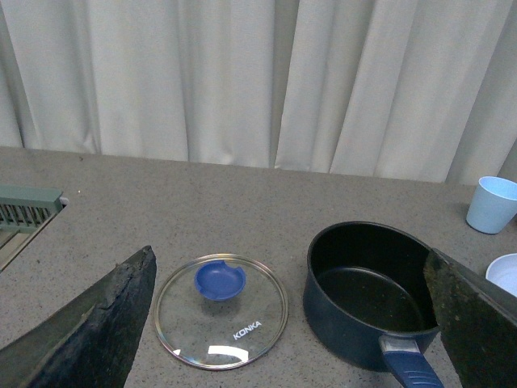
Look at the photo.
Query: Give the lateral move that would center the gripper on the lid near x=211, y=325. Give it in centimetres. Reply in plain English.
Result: About 6.6 cm to the left.
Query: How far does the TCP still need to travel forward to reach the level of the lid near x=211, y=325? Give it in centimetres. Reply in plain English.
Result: About 18.0 cm.
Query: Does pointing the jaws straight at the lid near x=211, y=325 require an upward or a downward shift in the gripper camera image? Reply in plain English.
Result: It's down.
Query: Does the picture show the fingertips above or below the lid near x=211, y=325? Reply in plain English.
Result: The fingertips appear above the lid near x=211, y=325 in the picture.
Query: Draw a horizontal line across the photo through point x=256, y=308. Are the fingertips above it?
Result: Yes.
